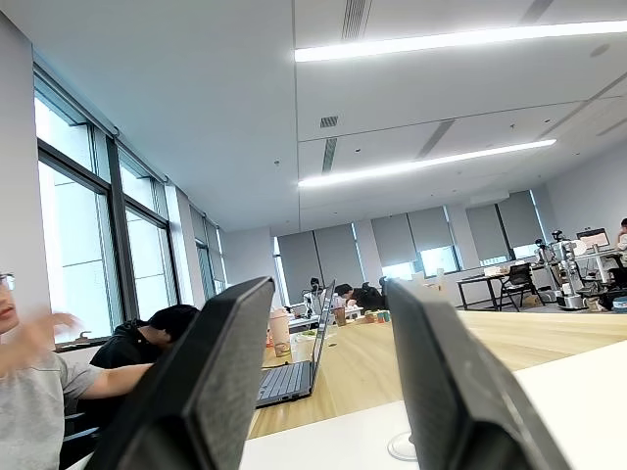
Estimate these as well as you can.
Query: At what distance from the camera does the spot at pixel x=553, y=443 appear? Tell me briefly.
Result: I'd say 0.054 m.
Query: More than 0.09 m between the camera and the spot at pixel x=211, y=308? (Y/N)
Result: N
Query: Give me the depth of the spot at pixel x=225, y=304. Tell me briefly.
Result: About 0.073 m from the camera.
